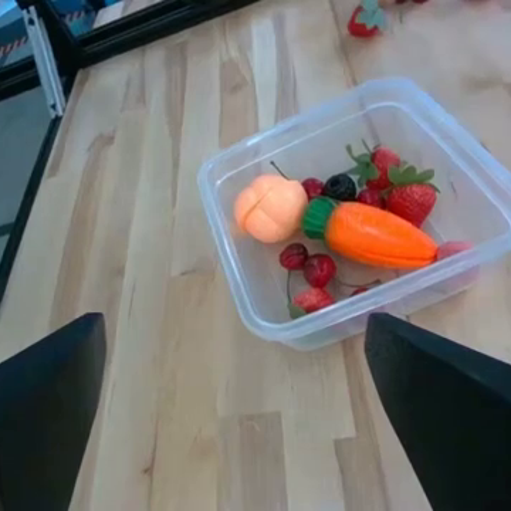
**Question:** After turning the image 90 degrees counterclockwise, is the round peach-orange fruit near (271, 207) above or below the small orange carrot near (378, 236)?
**Answer:** below

**Question:** For a person facing the camera, which one is on their left, the small orange carrot near (378, 236) or the round peach-orange fruit near (271, 207)?
**Answer:** the small orange carrot

